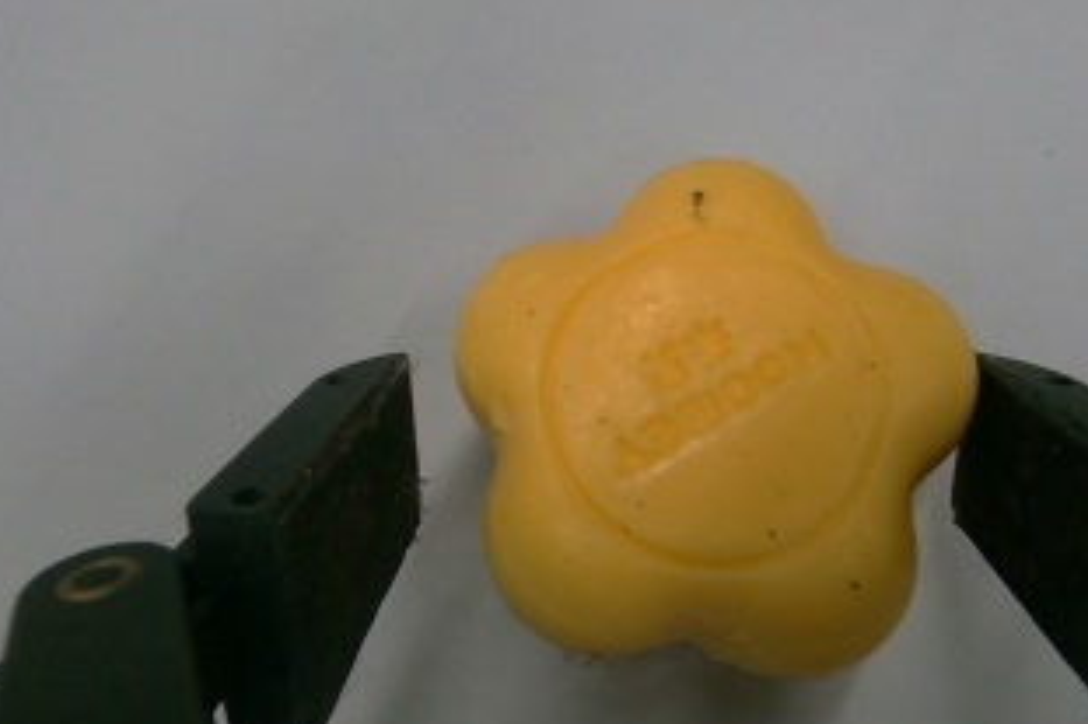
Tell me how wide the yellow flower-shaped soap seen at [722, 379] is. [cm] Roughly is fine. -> 6
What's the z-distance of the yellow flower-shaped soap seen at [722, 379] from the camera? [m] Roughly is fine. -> 0.08
